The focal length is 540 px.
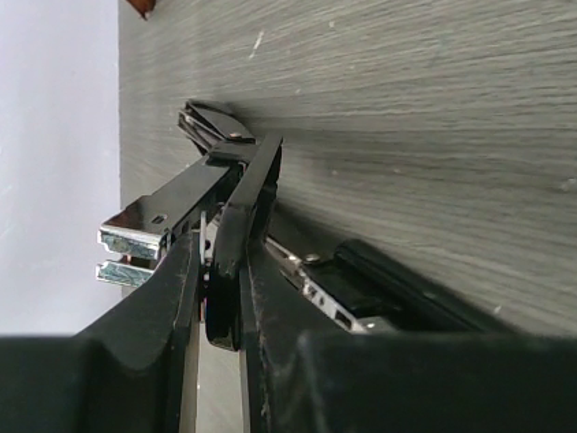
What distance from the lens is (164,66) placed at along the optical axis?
503 millimetres

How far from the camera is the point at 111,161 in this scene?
0.758 m

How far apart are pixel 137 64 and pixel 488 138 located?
0.504 m

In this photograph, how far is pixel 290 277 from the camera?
0.253 m

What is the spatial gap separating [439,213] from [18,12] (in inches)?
26.23

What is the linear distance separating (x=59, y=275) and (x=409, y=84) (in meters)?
0.681

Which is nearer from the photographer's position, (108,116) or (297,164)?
(297,164)

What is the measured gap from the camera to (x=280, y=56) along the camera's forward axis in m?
0.299

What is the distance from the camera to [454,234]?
0.652 feet

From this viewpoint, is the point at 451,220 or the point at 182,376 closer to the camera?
the point at 182,376

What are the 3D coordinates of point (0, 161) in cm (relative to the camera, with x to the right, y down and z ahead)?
(-39.0, -7.3, 68.7)

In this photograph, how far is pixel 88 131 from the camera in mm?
732

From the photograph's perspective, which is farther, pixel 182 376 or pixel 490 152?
pixel 490 152

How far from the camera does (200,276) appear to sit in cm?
11.6

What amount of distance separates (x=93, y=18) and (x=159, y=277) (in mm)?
703

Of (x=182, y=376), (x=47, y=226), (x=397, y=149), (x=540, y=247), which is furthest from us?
(x=47, y=226)

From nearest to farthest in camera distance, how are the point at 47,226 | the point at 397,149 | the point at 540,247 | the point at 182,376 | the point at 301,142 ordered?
the point at 182,376, the point at 540,247, the point at 397,149, the point at 301,142, the point at 47,226

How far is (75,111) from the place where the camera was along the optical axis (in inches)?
28.27

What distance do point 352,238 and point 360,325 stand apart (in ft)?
0.206

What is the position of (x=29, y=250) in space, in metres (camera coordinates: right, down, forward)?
(-0.368, 0.049, 0.731)

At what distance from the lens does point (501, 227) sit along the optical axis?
0.593 ft

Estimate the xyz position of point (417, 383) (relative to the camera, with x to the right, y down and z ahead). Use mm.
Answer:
(8, 10, 34)

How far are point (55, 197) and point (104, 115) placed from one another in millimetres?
136
